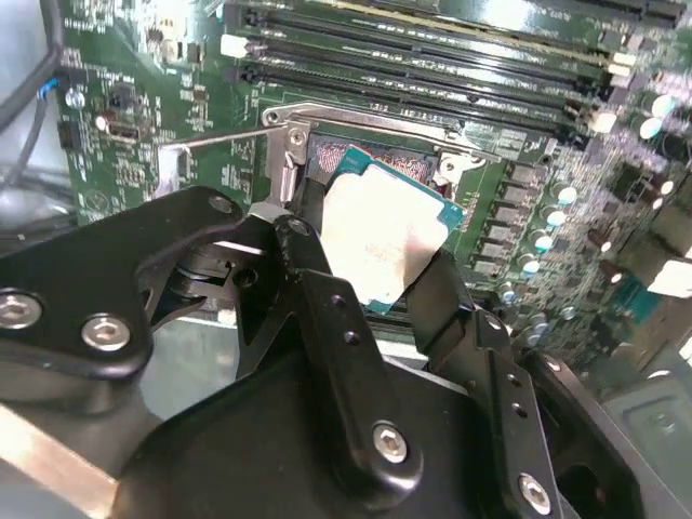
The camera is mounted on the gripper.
- measured depth of point (x=34, y=210): 0.240 m
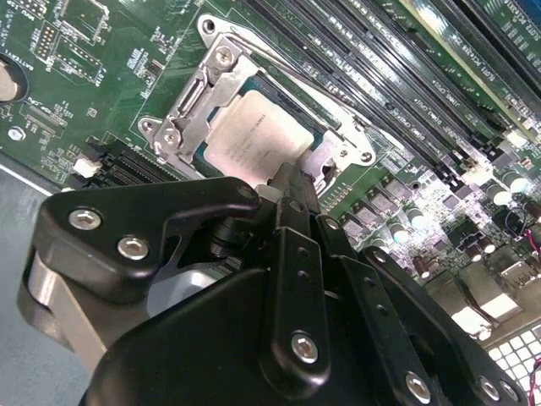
- measured depth of point (x=94, y=151): 0.155 m
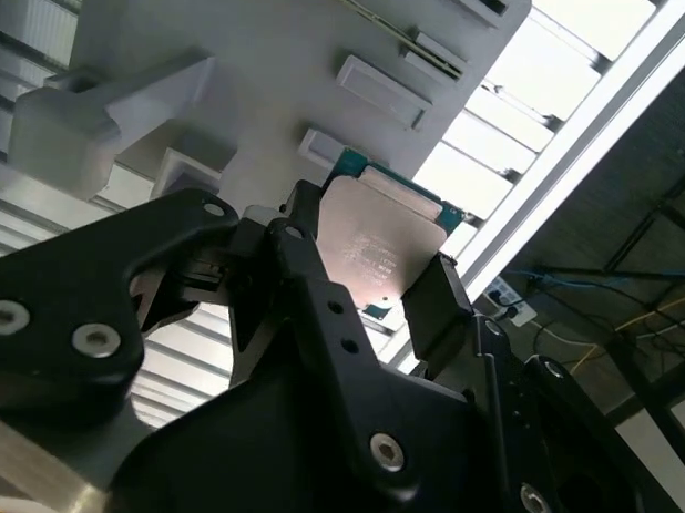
- measured depth of point (x=654, y=219): 1.168 m
